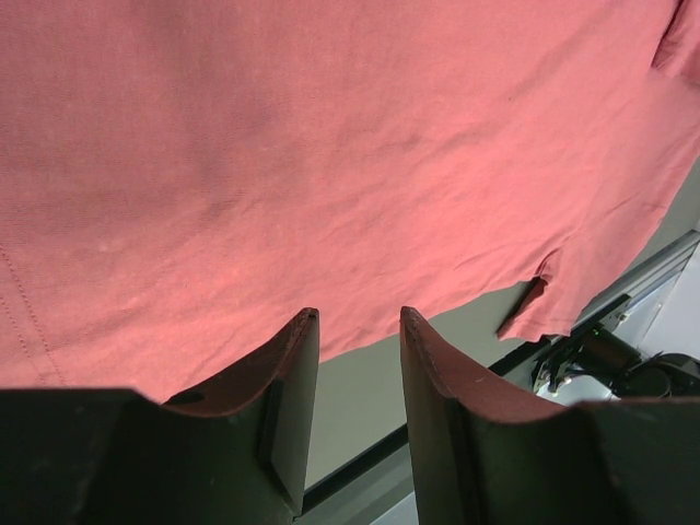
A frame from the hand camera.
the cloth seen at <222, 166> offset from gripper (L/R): 5.3 centimeters left
